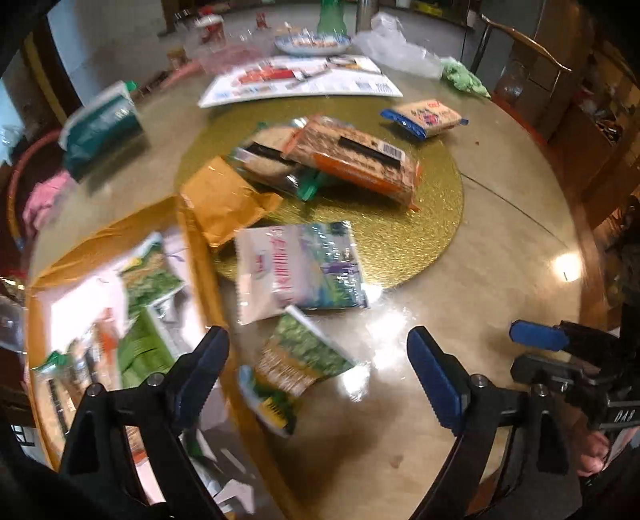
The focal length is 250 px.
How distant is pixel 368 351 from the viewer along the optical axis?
0.583 feet

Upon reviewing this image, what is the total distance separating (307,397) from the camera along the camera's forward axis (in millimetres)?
163

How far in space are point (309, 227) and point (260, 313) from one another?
0.229 ft

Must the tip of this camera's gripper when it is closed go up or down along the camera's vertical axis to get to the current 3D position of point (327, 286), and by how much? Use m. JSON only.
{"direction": "up", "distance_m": 0.021}

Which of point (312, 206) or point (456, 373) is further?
point (312, 206)

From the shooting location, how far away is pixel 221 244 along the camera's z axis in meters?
0.172

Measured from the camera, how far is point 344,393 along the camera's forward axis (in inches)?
6.47

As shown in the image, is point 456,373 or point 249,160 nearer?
point 456,373

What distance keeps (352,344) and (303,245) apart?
0.274 feet

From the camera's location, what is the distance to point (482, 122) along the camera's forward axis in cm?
31.8

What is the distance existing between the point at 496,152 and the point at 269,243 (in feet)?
1.240

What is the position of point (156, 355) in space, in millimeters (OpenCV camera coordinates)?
(-91, 51, 109)

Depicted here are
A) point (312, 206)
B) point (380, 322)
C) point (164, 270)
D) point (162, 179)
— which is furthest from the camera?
point (162, 179)

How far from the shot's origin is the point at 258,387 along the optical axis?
0.123 metres

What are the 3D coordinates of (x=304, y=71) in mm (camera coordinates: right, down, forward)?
(-24, -336, 331)

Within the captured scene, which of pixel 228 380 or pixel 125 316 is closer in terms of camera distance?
pixel 228 380

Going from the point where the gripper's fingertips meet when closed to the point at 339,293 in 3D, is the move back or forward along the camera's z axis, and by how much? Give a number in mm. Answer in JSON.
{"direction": "forward", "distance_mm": 26}

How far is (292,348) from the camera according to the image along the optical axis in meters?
0.130

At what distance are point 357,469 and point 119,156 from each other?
0.524 metres

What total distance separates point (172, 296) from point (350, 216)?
15.1 centimetres

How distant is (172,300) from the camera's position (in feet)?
0.459

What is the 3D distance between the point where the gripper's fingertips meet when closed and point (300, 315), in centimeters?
1.5

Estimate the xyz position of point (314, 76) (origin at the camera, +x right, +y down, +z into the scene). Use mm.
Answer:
(-6, -309, 319)

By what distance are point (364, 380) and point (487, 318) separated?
0.130m

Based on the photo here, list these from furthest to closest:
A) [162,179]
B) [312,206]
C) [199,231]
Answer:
[162,179] → [312,206] → [199,231]

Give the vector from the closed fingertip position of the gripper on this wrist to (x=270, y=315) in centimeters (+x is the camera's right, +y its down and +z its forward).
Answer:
(-2.8, -0.4, 1.4)

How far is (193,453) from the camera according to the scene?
0.105m
